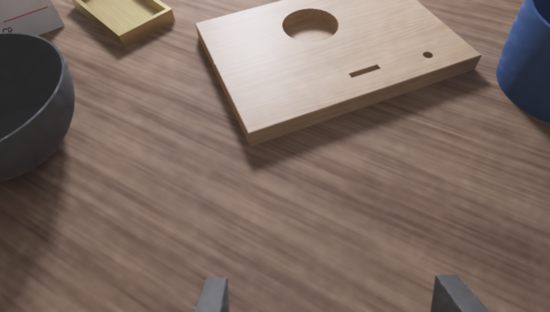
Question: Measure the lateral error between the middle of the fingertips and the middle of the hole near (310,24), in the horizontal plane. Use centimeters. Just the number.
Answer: 20.7

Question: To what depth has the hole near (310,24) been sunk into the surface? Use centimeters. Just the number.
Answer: 1.1

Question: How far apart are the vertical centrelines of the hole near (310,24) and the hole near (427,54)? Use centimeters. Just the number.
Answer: 8.9

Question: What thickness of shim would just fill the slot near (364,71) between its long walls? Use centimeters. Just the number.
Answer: 0.5

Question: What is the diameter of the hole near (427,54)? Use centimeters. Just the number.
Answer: 0.7

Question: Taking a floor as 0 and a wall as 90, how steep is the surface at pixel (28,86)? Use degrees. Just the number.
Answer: 52

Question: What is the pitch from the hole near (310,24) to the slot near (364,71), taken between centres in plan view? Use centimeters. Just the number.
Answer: 6.4

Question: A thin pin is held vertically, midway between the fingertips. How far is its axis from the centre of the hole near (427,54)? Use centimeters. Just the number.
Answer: 18.8

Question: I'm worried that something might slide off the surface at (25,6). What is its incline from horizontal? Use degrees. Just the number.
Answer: 90

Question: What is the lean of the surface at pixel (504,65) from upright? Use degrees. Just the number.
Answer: 8

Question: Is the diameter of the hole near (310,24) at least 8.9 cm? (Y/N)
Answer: N

